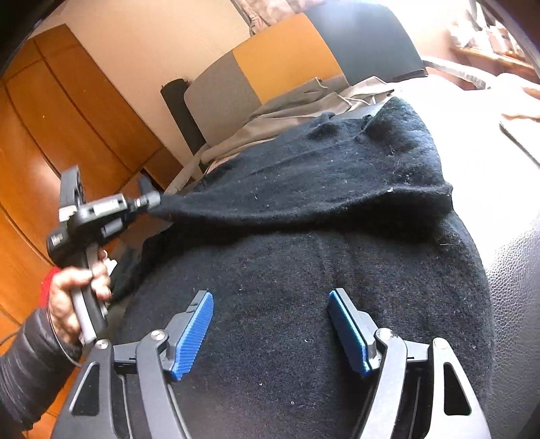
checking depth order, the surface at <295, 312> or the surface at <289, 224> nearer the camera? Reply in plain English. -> The surface at <295, 312> is the nearer one.
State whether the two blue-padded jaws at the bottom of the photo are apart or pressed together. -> Apart
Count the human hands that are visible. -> One hand
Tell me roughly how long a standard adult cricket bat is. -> Just under one metre
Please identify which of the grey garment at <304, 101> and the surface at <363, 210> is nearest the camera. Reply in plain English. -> The surface at <363, 210> is closer.
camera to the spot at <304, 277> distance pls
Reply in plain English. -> That's 130 mm.
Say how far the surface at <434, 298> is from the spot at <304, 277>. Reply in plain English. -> Straight line: 81 mm.
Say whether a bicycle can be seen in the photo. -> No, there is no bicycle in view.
